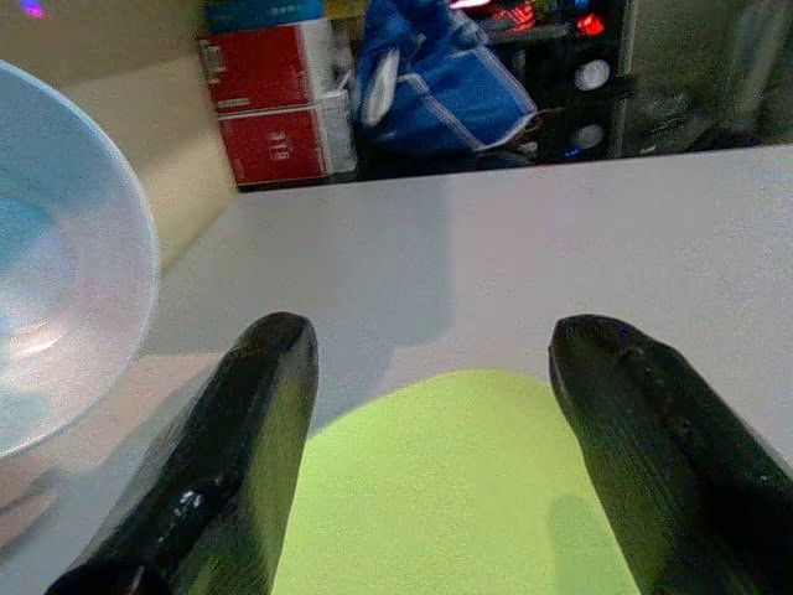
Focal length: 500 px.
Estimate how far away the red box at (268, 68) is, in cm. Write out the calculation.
Actual size ≈ 18.1 cm
Endpoints: (207, 77), (330, 59)
Apparent size = √((330 - 207)² + (77 - 59)²) = 124 px
Depth = focal length × actual size / apparent size = 500 × 18.1 / 124 = 73.0 cm
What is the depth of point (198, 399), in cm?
7.1
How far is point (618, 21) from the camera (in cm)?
99.4
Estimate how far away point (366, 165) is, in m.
0.803
